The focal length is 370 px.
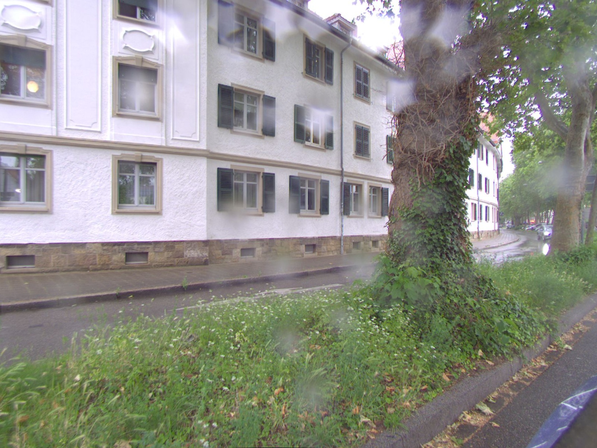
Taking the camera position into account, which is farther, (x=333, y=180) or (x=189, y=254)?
(x=333, y=180)

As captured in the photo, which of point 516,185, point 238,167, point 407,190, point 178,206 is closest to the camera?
point 407,190

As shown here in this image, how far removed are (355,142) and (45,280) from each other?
1436 cm

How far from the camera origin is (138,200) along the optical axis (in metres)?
11.8

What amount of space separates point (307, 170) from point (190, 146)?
18.3 ft

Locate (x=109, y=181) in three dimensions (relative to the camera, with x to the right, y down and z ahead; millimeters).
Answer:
(-5915, -1285, 11242)

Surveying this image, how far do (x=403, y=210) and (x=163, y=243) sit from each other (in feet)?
29.7

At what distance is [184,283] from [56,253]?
14.9 feet

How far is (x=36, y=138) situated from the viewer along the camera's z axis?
1021 cm

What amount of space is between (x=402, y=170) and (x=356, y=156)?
14073 mm

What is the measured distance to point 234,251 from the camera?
1355cm

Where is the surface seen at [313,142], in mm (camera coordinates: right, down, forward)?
(672, -3508, 16669)

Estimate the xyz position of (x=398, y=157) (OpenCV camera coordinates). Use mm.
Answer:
(1346, -863, 5087)

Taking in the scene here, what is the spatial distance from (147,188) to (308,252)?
7.25m

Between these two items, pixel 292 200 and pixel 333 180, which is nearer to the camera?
pixel 292 200

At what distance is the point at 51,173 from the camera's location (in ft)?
34.3

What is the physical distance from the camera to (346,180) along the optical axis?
1801 centimetres

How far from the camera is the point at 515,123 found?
19807mm

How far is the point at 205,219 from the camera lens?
12.6 m

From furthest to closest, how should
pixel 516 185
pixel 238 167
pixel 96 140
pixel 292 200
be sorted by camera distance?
pixel 516 185 > pixel 292 200 > pixel 238 167 > pixel 96 140

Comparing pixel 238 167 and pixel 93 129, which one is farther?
pixel 238 167

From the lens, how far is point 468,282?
7949 millimetres

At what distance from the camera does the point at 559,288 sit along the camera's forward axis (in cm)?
719
